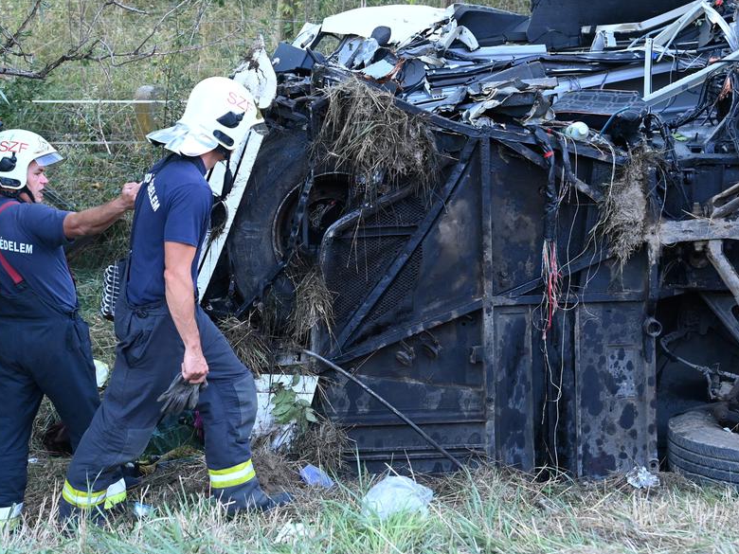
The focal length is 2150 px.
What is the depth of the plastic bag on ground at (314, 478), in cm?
1007.0
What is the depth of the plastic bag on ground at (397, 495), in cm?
898.4
